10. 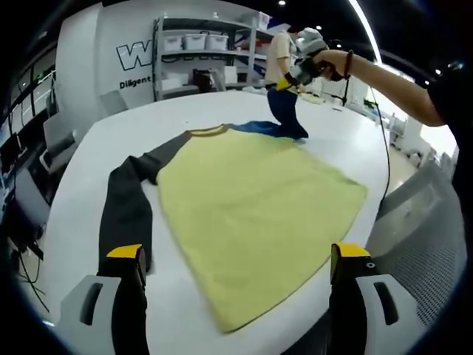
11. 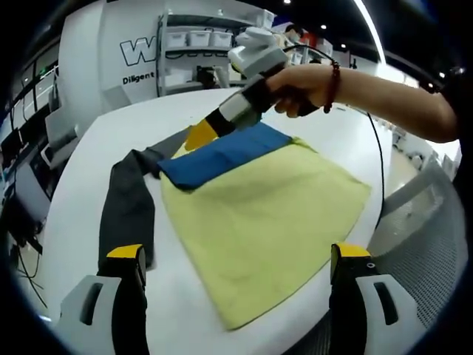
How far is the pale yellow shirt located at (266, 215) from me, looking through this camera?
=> That's 0.21m.
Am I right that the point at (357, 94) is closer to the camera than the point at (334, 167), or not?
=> Yes
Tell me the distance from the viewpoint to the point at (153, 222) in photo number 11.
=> Somewhere near 0.19m.
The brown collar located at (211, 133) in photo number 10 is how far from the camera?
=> 0.42m or so.
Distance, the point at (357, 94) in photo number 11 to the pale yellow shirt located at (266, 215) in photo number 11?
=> 0.20m or so.
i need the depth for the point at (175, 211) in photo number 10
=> I'd say 0.21m.
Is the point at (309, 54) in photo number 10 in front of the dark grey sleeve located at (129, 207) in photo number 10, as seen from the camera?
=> No
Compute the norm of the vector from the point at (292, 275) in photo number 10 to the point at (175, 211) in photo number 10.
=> Close to 0.18m.
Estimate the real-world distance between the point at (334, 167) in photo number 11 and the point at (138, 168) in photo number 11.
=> Just about 0.41m.
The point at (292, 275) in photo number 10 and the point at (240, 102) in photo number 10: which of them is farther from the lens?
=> The point at (240, 102) in photo number 10 is deeper.
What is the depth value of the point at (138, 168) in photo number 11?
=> It's about 0.24m away.
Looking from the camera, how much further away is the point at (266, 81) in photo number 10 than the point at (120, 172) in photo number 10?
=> I'd say 1.18m.
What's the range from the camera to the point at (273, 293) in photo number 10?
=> 0.13m or so.
